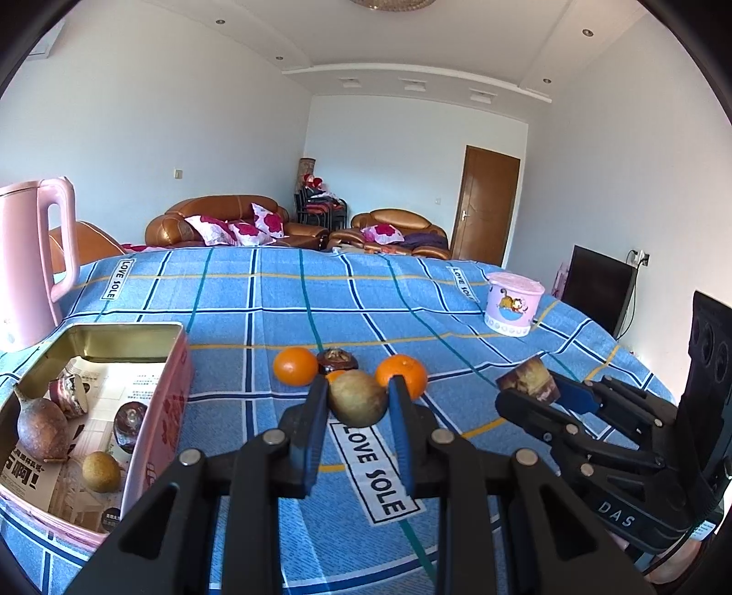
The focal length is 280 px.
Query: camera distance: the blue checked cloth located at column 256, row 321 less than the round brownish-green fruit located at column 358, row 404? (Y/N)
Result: N.
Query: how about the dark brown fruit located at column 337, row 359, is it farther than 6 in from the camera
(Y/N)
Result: Y.
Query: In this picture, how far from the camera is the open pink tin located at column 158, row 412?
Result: Maybe 13.1 cm.
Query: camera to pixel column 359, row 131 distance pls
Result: It's roughly 377.6 cm from the lens.
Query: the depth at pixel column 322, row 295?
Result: The camera is 40.7 cm from pixel column 322, row 295.
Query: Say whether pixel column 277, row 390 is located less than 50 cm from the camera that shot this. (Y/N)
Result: Y.
